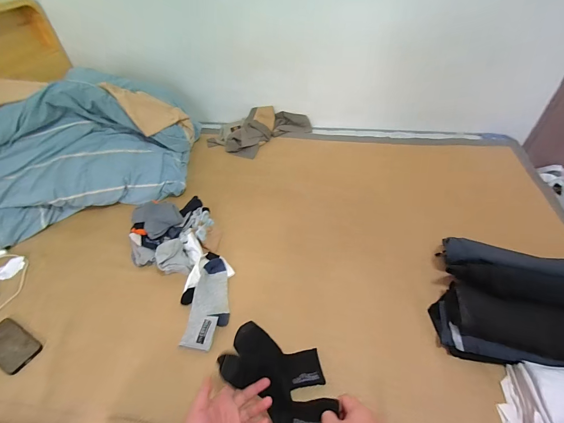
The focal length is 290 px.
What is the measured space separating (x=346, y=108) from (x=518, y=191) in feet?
2.364

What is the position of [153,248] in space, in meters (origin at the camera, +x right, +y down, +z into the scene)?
(-0.369, 0.105, 0.827)

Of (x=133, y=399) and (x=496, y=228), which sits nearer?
(x=133, y=399)

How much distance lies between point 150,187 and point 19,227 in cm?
37.7

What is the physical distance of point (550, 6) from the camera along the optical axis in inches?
35.13

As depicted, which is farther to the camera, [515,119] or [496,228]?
[515,119]

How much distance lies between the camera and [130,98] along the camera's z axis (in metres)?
0.930

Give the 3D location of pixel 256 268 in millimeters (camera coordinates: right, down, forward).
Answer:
(-71, 160, 805)

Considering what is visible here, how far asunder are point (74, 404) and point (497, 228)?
42.44 inches

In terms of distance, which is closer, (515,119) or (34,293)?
(34,293)

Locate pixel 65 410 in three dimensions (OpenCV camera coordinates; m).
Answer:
(-0.435, 0.400, 0.580)

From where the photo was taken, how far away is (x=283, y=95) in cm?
129.2

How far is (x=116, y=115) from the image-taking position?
917mm

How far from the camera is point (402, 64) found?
3.816 feet

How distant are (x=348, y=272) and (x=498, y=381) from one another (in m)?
0.365

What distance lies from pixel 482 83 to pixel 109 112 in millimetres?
1318

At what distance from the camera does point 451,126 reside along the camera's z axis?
119.1 centimetres

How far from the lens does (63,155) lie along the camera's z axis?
88.7 centimetres

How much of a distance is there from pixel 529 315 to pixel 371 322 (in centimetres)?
30.5

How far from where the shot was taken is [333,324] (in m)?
0.682

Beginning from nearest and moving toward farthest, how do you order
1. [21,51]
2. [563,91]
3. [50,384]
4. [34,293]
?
[50,384]
[34,293]
[563,91]
[21,51]

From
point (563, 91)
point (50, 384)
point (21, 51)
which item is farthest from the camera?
point (21, 51)

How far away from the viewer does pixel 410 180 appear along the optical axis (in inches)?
39.31
